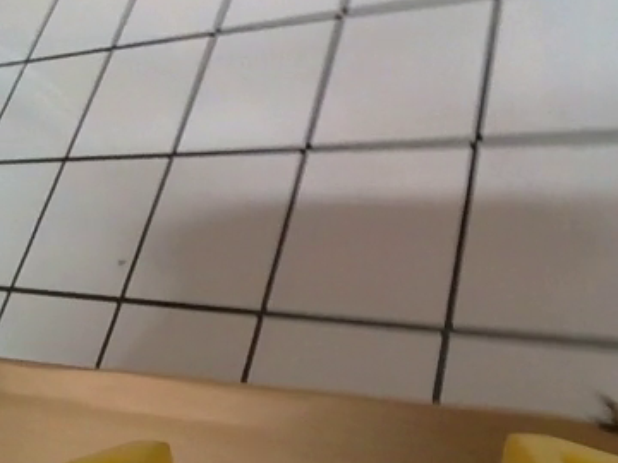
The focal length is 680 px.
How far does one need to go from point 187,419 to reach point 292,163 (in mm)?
255

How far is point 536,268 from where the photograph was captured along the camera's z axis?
301 mm

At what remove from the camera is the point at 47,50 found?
0.569 meters

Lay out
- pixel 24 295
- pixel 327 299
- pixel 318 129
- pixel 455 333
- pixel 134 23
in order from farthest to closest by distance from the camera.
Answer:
pixel 134 23, pixel 24 295, pixel 318 129, pixel 327 299, pixel 455 333

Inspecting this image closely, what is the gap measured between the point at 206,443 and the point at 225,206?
0.865 ft

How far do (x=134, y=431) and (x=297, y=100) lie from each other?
0.290m

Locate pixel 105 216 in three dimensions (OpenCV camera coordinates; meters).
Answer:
(-0.132, -0.010, 0.444)

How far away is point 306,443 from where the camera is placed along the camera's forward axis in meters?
0.137

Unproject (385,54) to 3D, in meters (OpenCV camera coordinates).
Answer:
(0.045, -0.105, 0.398)

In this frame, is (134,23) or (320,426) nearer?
(320,426)

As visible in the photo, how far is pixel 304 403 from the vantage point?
14.1cm

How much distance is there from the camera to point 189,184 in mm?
422

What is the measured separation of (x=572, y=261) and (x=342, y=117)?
6.19 inches

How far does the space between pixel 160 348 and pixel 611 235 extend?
0.238 metres

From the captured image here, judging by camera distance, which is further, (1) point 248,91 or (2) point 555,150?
(1) point 248,91

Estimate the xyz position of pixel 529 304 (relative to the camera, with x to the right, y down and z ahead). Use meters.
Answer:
(0.097, 0.032, 0.295)

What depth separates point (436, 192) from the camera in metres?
0.341

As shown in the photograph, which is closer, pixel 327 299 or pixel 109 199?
pixel 327 299

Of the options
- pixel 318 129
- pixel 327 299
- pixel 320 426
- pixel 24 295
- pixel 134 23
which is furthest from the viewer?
pixel 134 23

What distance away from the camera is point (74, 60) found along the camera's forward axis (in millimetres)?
544

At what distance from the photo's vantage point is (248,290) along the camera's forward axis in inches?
14.42

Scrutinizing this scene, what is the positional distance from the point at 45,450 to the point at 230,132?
0.954 ft

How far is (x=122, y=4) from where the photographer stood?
1.801 ft
